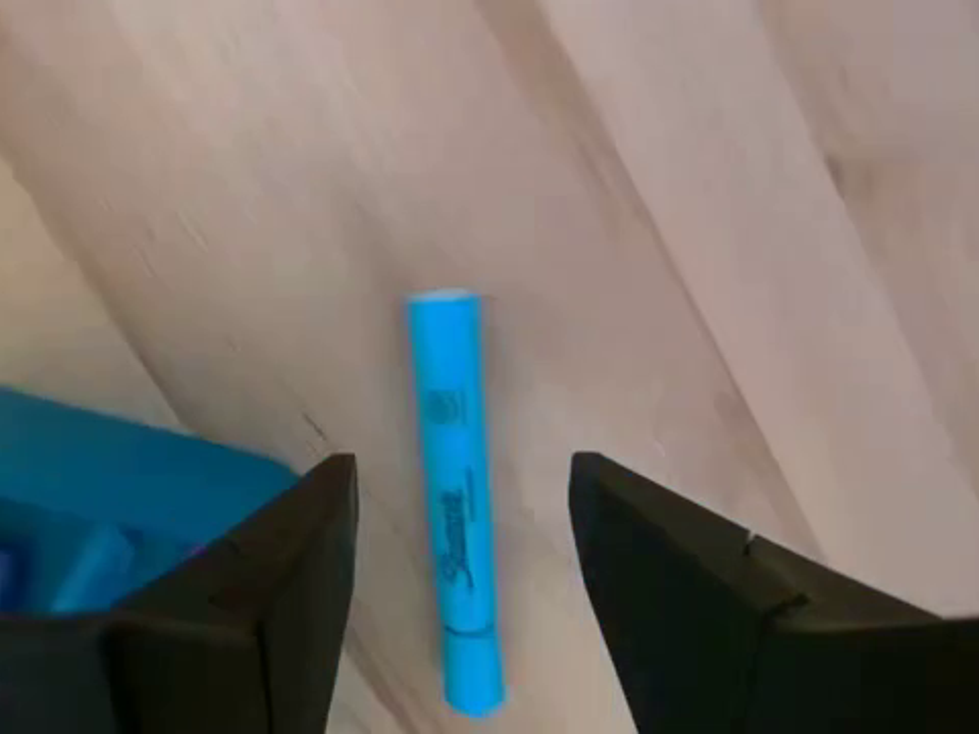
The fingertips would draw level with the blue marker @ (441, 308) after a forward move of six centimetres.
